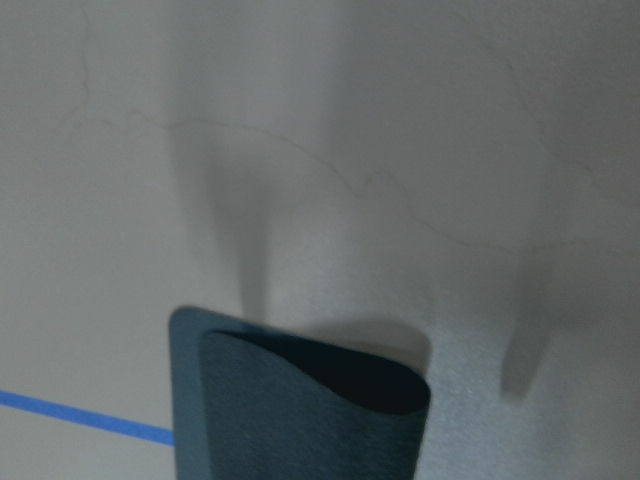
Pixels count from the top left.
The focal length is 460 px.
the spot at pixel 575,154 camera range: 0.122 metres
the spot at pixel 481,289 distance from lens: 0.144 metres
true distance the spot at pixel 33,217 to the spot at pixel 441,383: 0.167 metres
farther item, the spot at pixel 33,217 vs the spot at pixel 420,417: the spot at pixel 33,217
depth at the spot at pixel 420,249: 0.144 metres
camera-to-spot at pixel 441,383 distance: 0.161 metres
